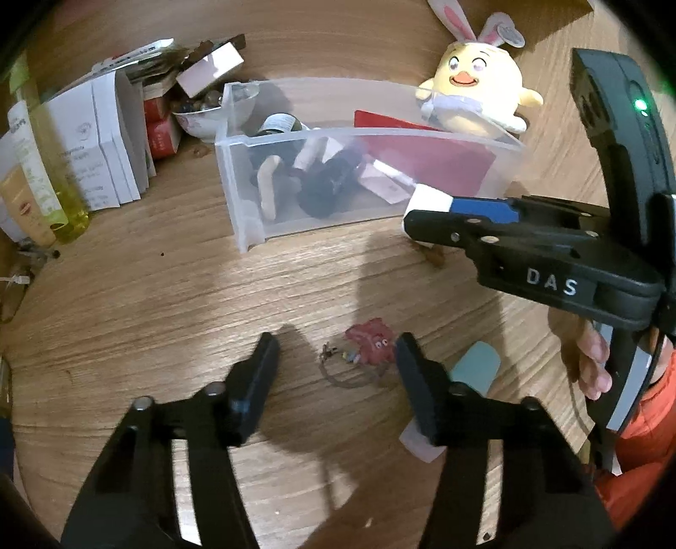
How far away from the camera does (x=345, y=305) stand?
0.147 metres

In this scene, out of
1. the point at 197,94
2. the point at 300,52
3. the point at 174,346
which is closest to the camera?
the point at 174,346

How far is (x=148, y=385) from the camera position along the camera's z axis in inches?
4.07

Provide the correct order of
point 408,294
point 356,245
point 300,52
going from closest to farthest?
point 408,294 → point 356,245 → point 300,52

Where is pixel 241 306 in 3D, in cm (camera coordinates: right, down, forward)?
(-5.5, 1.9, 14.1)

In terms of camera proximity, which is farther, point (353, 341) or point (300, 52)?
point (300, 52)

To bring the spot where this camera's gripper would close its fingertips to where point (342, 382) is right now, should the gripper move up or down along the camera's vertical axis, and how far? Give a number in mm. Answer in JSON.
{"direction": "down", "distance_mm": 19}

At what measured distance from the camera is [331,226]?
186 millimetres

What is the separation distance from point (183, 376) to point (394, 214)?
0.181 meters

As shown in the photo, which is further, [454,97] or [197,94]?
[454,97]

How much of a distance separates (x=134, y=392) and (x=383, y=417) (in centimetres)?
13.4

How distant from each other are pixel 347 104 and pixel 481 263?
0.250 m

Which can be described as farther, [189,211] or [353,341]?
[189,211]

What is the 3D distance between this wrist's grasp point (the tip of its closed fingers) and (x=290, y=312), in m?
0.031

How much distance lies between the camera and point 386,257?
17.2cm

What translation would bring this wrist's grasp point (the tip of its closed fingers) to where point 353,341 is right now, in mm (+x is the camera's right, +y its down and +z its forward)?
(8, 1, 4)

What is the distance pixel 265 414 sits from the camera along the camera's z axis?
0.351 feet

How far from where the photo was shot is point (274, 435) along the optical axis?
101 millimetres

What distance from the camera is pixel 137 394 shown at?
0.323 feet

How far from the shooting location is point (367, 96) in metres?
0.246

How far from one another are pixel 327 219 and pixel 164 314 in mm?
124

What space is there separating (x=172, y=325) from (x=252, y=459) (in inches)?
3.41

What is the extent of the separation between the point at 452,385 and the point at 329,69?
1.353 feet

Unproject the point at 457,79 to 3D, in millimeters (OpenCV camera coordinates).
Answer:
(177, -289, 274)

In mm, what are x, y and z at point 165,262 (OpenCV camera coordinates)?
(-120, -8, 153)

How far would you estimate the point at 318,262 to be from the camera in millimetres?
165

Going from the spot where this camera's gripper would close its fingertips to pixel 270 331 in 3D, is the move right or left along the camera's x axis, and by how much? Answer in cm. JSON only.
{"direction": "left", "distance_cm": 3.6}
